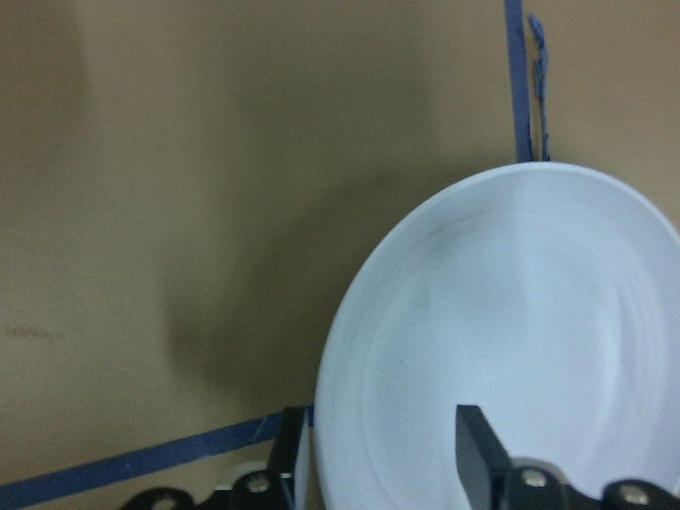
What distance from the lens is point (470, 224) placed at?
0.220 metres

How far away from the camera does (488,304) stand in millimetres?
232

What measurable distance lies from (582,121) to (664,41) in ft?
0.214

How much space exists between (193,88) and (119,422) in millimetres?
138

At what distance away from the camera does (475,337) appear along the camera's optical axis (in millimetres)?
231

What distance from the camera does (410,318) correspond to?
0.221m

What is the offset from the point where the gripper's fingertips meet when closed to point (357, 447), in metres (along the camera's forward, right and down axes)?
(0.050, -0.006, 0.024)

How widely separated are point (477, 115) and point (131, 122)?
0.501ft

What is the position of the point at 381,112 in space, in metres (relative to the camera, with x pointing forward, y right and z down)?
(0.221, 0.017, -0.064)

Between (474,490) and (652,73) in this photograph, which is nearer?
(474,490)

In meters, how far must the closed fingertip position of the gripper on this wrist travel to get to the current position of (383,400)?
0.057

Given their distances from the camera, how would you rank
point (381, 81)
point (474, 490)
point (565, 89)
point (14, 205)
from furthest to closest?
point (565, 89)
point (381, 81)
point (14, 205)
point (474, 490)

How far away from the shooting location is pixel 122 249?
0.642 feet

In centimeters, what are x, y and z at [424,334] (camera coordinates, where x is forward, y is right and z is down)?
(22.3, 3.6, 3.6)

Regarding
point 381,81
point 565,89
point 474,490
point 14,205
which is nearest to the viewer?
point 474,490

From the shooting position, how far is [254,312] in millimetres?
209

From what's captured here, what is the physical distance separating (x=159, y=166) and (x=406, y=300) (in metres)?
0.118

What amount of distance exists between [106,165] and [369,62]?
11.8 cm

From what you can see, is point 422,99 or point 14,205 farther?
point 422,99

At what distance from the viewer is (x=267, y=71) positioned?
0.207 meters

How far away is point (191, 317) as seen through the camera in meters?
0.203

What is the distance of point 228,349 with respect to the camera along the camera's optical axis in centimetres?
20.8

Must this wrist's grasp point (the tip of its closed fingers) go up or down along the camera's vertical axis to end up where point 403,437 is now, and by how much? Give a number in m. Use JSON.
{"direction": "down", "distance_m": 0.024}

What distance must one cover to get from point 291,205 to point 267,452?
10.8 centimetres

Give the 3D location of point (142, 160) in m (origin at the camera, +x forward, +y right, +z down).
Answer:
(0.196, -0.081, -0.037)

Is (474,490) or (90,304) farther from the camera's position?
(90,304)

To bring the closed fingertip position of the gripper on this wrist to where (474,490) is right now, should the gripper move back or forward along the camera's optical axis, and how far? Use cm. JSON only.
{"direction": "back", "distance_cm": 2.0}
